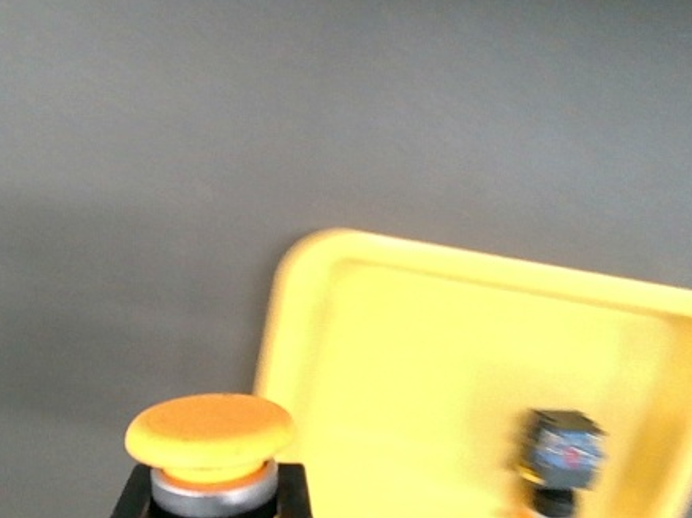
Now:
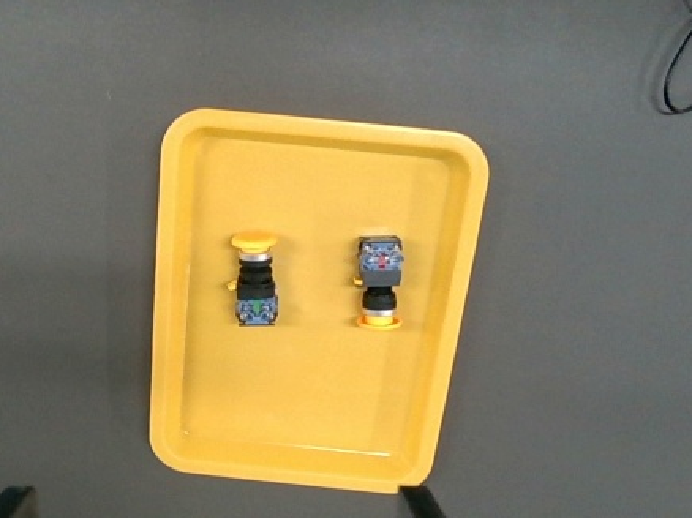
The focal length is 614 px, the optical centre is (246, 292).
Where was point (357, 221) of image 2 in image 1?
[532, 388]
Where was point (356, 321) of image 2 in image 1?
[512, 516]
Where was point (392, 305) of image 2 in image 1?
[572, 512]
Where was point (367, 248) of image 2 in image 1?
[551, 435]
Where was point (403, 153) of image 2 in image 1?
[614, 306]
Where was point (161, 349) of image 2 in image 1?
out of view
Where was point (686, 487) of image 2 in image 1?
out of view
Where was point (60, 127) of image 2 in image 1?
[129, 225]
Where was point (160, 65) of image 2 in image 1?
[283, 154]
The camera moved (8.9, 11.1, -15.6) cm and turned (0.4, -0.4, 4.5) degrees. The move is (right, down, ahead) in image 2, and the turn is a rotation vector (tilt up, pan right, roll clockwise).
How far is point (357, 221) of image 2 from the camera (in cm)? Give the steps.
Match in image 1: (532, 388)
Lens distortion: small
With the camera's turn undone = (532, 388) rotated by (-0.4, 0.4, -4.5) degrees = (544, 370)
Shift in x = 544 − 357 = 187 px
Pixels from centre = 544 − 246 = 298 px
Depth = (focal length × move right − pixels from centre × move ahead) / shift = (614 × 8.9 − 298 × (-15.6)) / 187 = (5464.6 − (-4648.8)) / 187 = 10113.4 / 187 = 54.1 cm
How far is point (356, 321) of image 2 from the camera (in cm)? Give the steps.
Match in image 1: (512, 516)
Lens distortion: small
With the camera's turn undone = (512, 516) rotated by (-0.4, 0.4, -4.5) degrees = (535, 500)
Shift in x = 535 − 356 = 179 px
Pixels from centre = 535 − 246 = 289 px
Depth = (focal length × move right − pixels from centre × move ahead) / shift = (614 × 8.9 − 289 × (-15.6)) / 179 = (5464.6 − (-4508.4)) / 179 = 9973 / 179 = 55.7 cm
